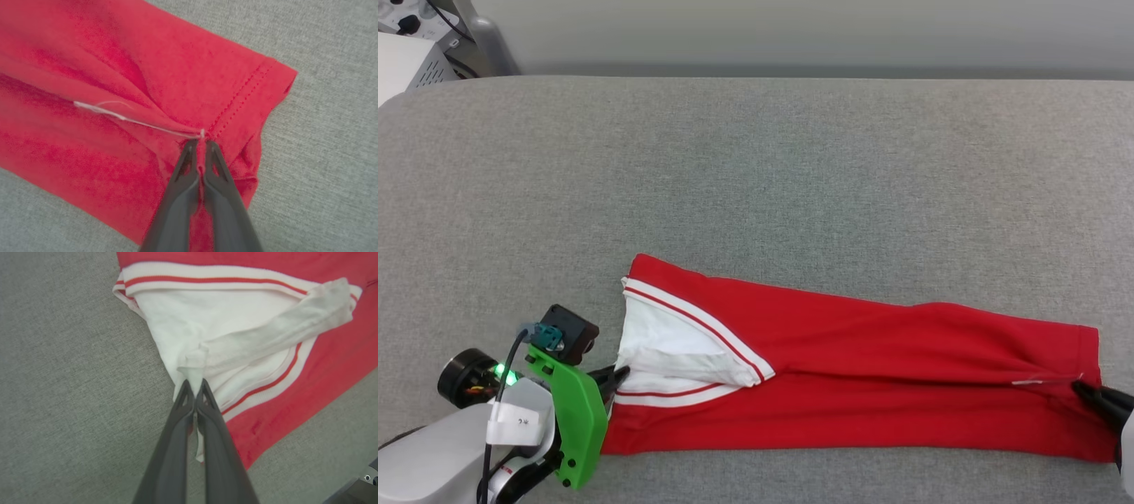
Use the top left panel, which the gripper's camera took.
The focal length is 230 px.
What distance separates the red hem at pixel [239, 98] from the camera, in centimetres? approx. 11.4 cm
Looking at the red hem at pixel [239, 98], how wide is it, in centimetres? approx. 1.9 cm
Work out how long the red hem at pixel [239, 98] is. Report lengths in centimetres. approx. 5.1 cm
